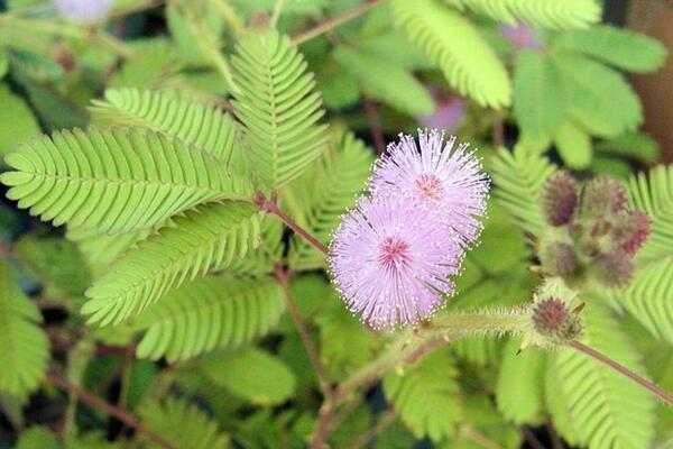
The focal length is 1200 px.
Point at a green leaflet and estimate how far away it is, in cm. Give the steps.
Pixel: (174, 259)
Endpoints: (84, 313), (255, 210)
Size in pixels = √((255 − 84)² + (313 − 210)²) = 200 px
Physical size ≈ 3.2 cm
Distance = focal length × physical size / size in pixels = 1200 × 3.2 / 200 = 19.2 cm
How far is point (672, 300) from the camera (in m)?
0.233
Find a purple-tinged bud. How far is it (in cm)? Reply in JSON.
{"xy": [559, 199], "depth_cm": 18.7}
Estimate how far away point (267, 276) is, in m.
0.243
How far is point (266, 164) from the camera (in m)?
0.207
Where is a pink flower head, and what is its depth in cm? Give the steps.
Pixel: (394, 260)
Endpoints: (390, 195), (396, 323)
Size in pixels = √((396 − 390)² + (323 − 195)²) = 128 px
Physical size ≈ 2.1 cm
Distance = focal length × physical size / size in pixels = 1200 × 2.1 / 128 = 19.7 cm
